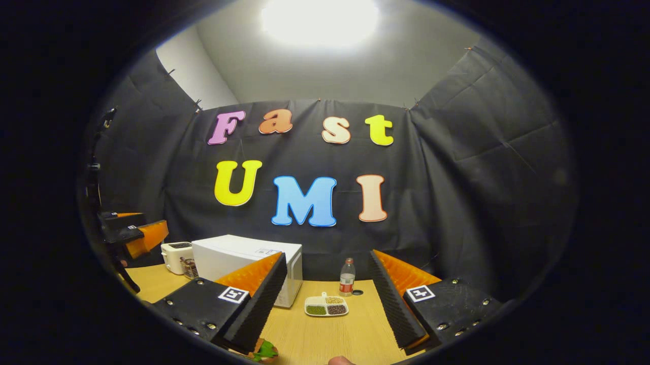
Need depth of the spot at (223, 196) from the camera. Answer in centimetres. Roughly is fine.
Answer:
It's roughly 85 cm from the lens.
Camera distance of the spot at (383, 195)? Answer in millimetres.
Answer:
904 mm or so.
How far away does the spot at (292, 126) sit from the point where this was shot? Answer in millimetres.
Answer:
Roughly 1004 mm.
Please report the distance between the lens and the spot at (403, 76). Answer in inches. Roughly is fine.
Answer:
The spot at (403, 76) sits about 66 in away.
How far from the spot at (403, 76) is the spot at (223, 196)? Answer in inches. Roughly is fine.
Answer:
My estimate is 107 in.
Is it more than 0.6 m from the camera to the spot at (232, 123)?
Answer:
Yes.
